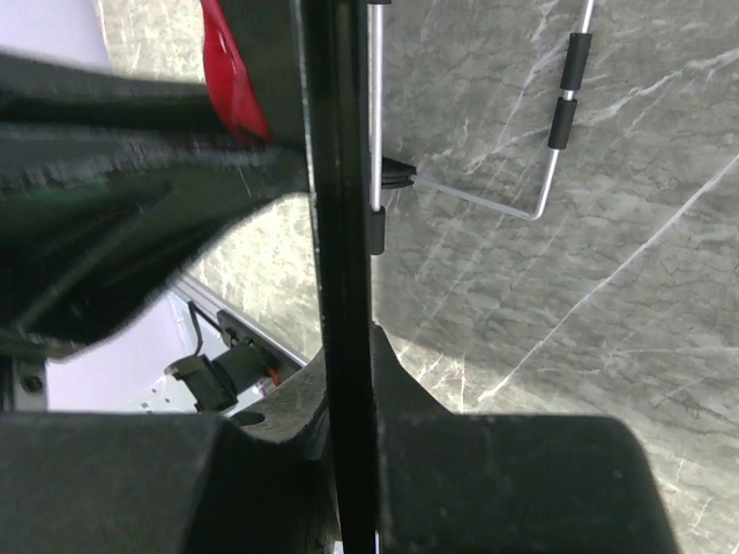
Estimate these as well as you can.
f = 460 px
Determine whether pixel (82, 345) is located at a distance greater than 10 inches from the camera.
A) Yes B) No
B
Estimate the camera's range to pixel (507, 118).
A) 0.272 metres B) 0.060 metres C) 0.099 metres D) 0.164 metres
A
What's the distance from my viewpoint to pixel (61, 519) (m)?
0.029 metres
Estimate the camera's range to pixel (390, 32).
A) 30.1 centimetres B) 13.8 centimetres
A
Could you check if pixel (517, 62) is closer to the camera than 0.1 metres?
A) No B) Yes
A
